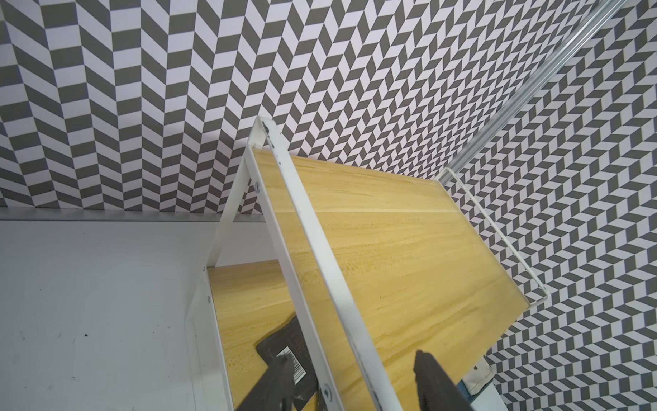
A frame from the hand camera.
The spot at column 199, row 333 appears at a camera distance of 386 millimetres.
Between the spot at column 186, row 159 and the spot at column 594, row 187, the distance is 881 millimetres.
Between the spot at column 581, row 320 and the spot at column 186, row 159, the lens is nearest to the spot at column 186, row 159.
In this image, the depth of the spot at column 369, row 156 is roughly 615 millimetres.
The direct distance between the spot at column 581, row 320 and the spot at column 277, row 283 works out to 749 millimetres.
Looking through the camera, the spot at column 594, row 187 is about 546 millimetres away.
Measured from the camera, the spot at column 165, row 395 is 328 millimetres away.
